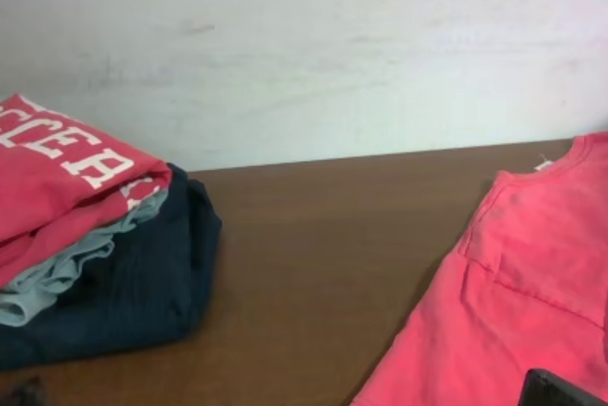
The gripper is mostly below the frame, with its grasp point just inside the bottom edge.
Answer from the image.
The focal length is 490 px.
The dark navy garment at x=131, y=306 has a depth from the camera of 13 inches.
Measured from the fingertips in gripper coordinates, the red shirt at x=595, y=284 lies 10 inches right, 5 inches down and 10 inches forward.
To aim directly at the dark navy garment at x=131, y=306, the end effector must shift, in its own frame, down.
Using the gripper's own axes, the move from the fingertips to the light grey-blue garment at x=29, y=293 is 7 inches left, 4 inches down and 8 inches forward.
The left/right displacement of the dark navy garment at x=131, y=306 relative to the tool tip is 4 inches left.
